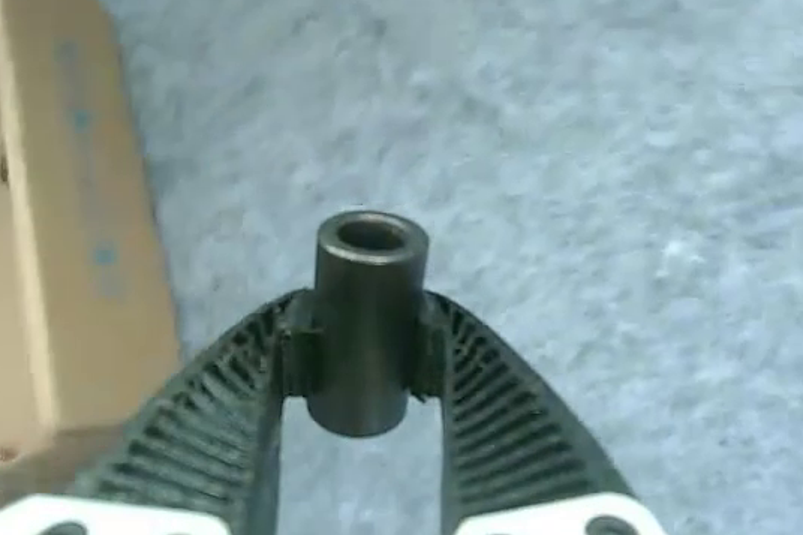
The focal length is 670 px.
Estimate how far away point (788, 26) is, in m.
0.170
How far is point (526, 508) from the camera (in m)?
0.076
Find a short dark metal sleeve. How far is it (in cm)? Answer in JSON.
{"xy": [372, 252], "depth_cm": 10.6}
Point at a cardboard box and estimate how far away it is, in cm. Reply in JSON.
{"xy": [42, 334], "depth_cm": 16.0}
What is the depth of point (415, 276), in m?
0.111
